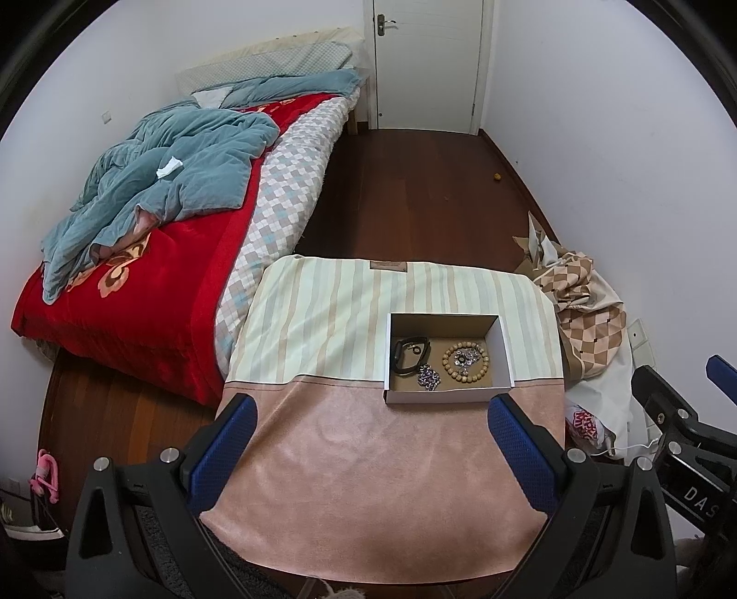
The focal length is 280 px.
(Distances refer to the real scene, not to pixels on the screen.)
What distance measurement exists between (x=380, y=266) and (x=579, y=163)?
107.7 cm

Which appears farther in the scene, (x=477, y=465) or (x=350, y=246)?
(x=350, y=246)

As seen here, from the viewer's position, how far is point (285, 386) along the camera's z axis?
41.4cm

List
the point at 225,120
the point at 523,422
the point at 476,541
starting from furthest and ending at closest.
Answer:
1. the point at 225,120
2. the point at 476,541
3. the point at 523,422

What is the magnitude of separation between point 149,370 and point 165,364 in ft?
0.346

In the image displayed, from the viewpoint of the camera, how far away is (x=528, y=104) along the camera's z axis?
3.640ft

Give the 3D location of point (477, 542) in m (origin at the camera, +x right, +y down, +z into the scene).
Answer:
(0.153, 0.329, 0.282)

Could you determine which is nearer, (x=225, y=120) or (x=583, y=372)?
(x=583, y=372)

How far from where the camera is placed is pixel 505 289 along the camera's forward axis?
1.676 ft

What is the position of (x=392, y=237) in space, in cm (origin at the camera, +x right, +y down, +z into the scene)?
(9.7, -34.0, 124.8)

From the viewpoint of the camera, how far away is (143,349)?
484 millimetres

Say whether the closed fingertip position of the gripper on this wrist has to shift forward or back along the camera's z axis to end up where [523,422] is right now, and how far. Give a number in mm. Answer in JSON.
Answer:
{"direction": "back", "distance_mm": 44}

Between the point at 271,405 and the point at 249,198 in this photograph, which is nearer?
the point at 271,405

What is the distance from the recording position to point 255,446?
0.363 meters

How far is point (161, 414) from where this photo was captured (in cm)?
81.2

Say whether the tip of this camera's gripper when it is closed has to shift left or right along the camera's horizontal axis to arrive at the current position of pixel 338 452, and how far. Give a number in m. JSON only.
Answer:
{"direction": "left", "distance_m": 0.047}

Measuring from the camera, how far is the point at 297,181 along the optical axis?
735 mm

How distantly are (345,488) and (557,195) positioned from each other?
1.455 m

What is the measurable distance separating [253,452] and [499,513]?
0.378 metres

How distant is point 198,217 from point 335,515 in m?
0.731

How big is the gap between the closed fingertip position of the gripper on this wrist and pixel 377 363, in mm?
318

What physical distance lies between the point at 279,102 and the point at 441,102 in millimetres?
1286

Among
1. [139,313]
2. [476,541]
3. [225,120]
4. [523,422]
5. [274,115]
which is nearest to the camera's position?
[523,422]

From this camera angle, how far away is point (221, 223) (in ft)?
1.904

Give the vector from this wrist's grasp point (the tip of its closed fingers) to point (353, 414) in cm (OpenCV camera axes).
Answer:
(-2.5, 11.7, 27.1)

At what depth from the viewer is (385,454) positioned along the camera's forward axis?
369 millimetres

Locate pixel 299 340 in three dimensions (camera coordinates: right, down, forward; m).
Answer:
(-0.121, 0.047, 0.466)
